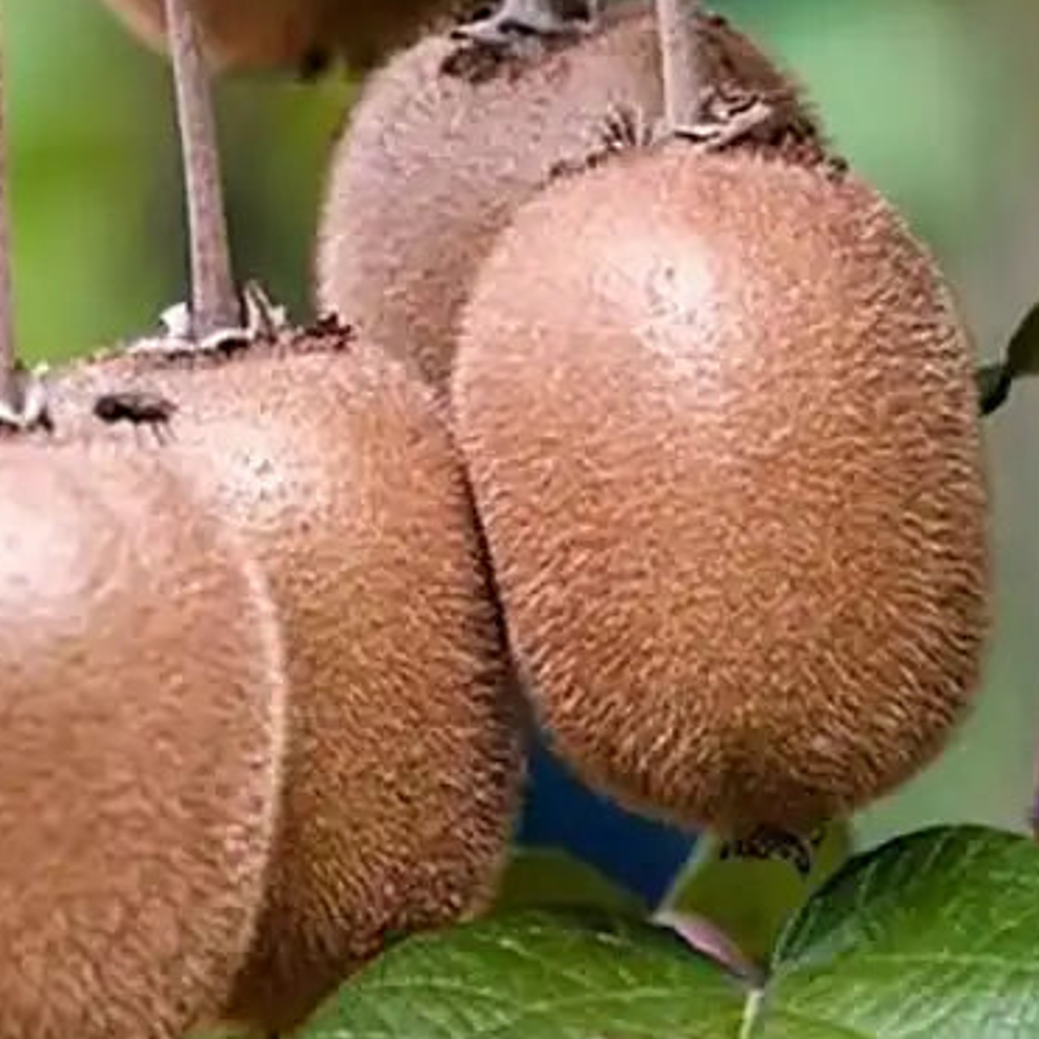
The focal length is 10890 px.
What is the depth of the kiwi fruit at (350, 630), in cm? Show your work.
Opposite edges: (164, 328), (324, 998)
Physical size ~ 6.4 cm
Size in pixels = sqrt((324 - 164)**2 + (998 - 328)**2) = 689 px
Distance from the camera = focal length * physical size / size in pixels = 10890 * 6.4 / 689 = 101.2 cm
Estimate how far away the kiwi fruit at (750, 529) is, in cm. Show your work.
Opposite edges: (715, 146), (715, 837)
Physical size ~ 6.3 cm
Size in pixels = 837 - 146 = 691 px
Distance from the camera = focal length * physical size / size in pixels = 10890 * 6.3 / 691 = 99.3 cm
